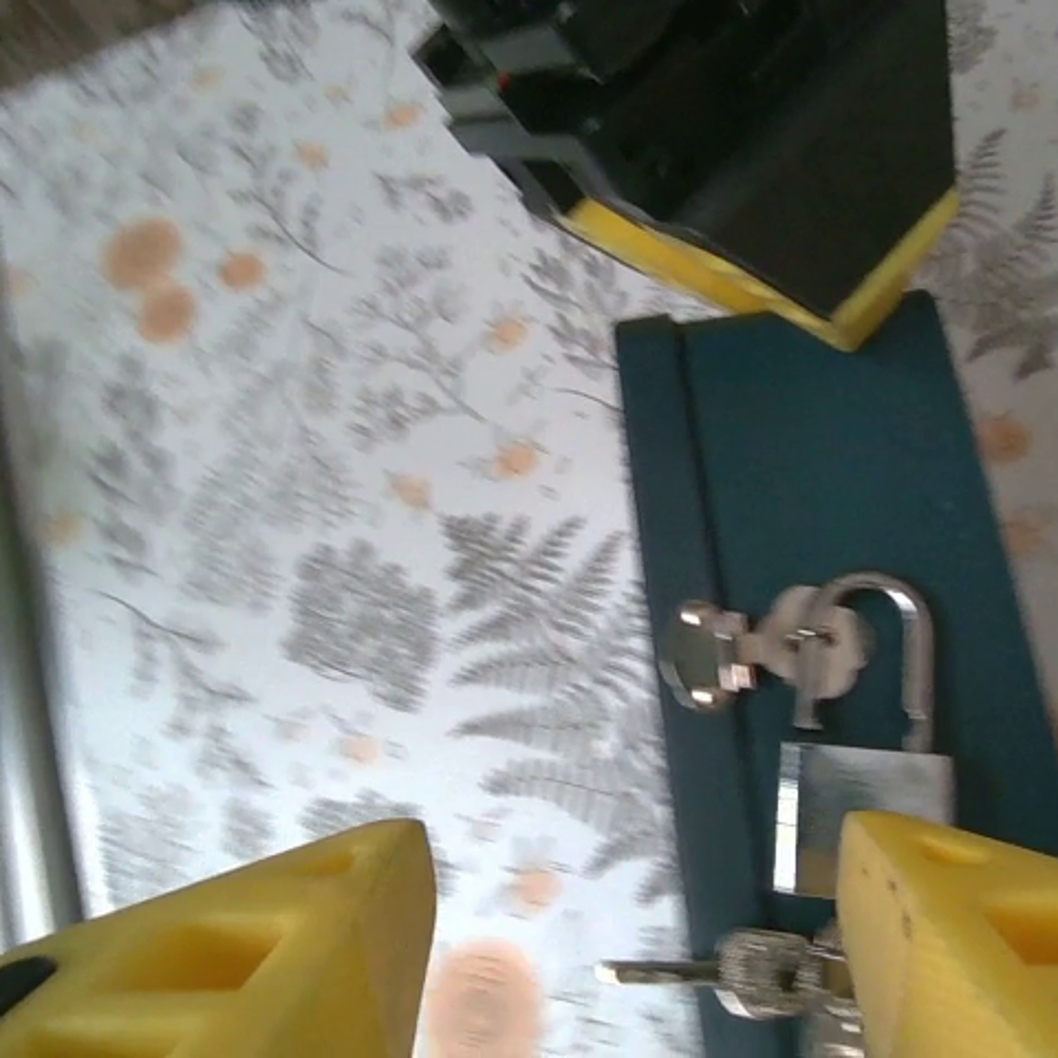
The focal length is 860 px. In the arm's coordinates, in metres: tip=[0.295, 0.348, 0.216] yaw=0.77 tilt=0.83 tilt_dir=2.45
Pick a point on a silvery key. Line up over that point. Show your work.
Silvery key: pixel (739, 966)
Where the gripper would land: (680, 864)
Offset right in the image ≈ 0.009 m
Offset up in the image ≈ -0.018 m
Image right, in the arm's axes = (cos(yaw), sin(yaw)) = (cos(0.77), sin(0.77)) = (0.718, 0.696)
Image up, in the arm's axes = (-sin(yaw), cos(yaw)) = (-0.696, 0.718)
Move = offset right × image right + offset up × image up = 0.009 × (0.718, 0.696) + (-0.018) × (-0.696, 0.718) = (0.019, -0.007) m
Target = tip + move = (0.295, 0.348) + (0.019, -0.007) = (0.314, 0.341) m
Distance to move = √(0.019² + (-0.007)²) = 0.02025 m
Lined up before the move (within 0.02 m)? 0.02025 ≥ 0.02, so no
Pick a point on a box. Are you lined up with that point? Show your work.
Box: pixel (843, 486)
Where the gripper would land: (680, 864)
Offset right in the image ≈ 0.037 m
Offset up in the image ≈ 0.074 m
Image right, in the arm's axes = (cos(yaw), sin(yaw)) = (cos(0.77), sin(0.77)) = (0.718, 0.696)
Image up, in the arm's axes = (-sin(yaw), cos(yaw)) = (-0.696, 0.718)
Move = offset right × image right + offset up × image up = 0.037 × (0.718, 0.696) + 0.074 × (-0.696, 0.718) = (-0.025, 0.079) m
Target = tip + move = (0.295, 0.348) + (-0.025, 0.079) = (0.270, 0.427) m
Distance to move = √((-0.025)² + 0.079²) = 0.083 m
Lined up (within 0.02 m)? 0.083 ≥ 0.02, so no
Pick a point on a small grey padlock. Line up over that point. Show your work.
Small grey padlock: pixel (851, 779)
Where the gripper would land: (680, 864)
Offset right in the image ≈ 0.032 m
Offset up in the image ≈ 0.014 m
Image right, in the arm's axes = (cos(yaw), sin(yaw)) = (cos(0.77), sin(0.77)) = (0.718, 0.696)
Image up, in the arm's axes = (-sin(yaw), cos(yaw)) = (-0.696, 0.718)
Move = offset right × image right + offset up × image up = 0.032 × (0.718, 0.696) + 0.014 × (-0.696, 0.718) = (0.013, 0.032) m
Target = tip + move = (0.295, 0.348) + (0.013, 0.032) = (0.308, 0.380) m
Distance to move = √(0.013² + 0.032²) = 0.035 m
Lined up before the move (within 0.02 m)? 0.035 ≥ 0.02, so no
